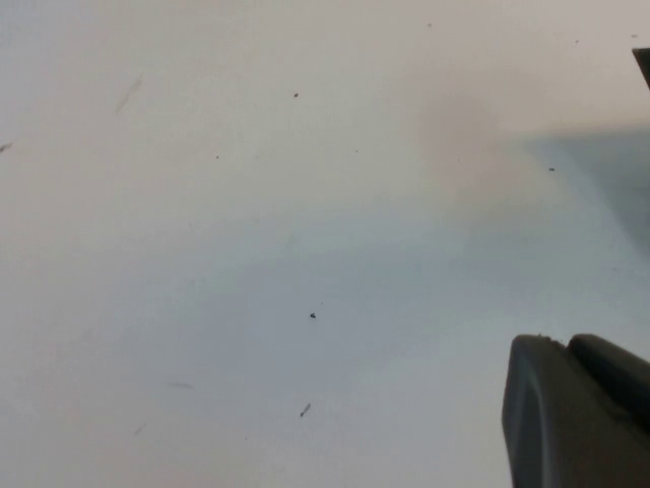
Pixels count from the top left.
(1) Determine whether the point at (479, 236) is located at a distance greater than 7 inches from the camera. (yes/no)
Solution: Yes.
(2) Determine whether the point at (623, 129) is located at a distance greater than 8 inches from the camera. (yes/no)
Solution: Yes.
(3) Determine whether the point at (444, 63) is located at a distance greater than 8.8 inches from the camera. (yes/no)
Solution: Yes.
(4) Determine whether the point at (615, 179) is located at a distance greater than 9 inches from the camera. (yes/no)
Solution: Yes.
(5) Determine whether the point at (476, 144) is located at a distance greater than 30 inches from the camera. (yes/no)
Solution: No.
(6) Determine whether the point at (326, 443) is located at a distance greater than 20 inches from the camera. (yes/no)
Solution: No.
